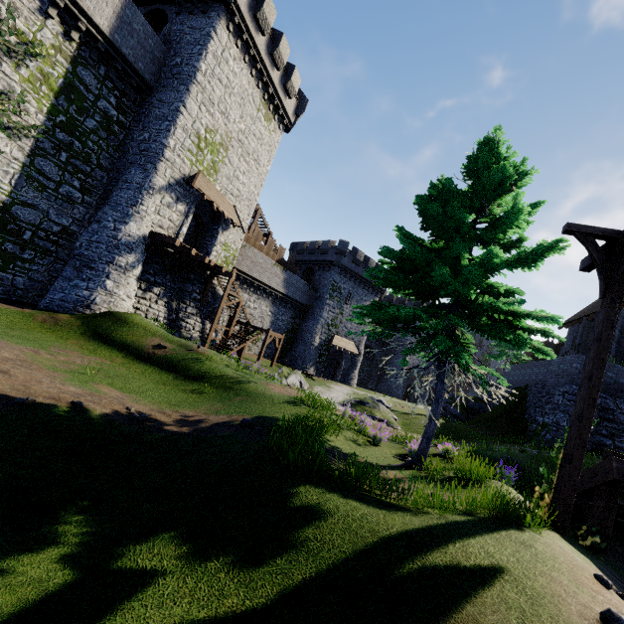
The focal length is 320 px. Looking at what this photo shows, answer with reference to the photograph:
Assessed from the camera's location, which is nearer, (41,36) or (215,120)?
(41,36)

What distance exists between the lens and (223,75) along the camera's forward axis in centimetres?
1996

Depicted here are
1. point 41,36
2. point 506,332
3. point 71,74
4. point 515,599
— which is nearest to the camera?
point 515,599

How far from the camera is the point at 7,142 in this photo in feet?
46.0

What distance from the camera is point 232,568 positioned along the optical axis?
3339 millimetres

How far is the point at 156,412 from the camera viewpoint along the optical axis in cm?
845

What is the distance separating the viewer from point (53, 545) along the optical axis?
339 cm

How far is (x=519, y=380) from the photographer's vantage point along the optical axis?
92.3 feet

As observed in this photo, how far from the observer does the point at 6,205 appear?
14.5 meters

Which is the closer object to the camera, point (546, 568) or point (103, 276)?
point (546, 568)

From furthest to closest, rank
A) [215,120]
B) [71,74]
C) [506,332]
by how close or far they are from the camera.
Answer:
[215,120] > [71,74] > [506,332]

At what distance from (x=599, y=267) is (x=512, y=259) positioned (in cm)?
207

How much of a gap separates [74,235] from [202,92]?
11.0 meters

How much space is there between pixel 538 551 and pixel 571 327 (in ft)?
119

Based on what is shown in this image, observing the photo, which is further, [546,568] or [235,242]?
[235,242]

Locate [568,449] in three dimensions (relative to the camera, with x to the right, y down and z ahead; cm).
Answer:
(540, 290, 664)

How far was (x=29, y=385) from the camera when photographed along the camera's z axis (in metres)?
7.03

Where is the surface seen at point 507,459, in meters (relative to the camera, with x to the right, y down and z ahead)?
(6.91, 5.23, 11.18)

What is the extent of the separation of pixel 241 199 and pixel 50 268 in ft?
43.7

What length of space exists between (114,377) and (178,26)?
21201 millimetres

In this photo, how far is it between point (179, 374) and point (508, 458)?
12.8 metres

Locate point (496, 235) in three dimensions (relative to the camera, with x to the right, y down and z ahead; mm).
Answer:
(5200, -2143, 8961)

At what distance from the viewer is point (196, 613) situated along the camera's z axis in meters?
2.73
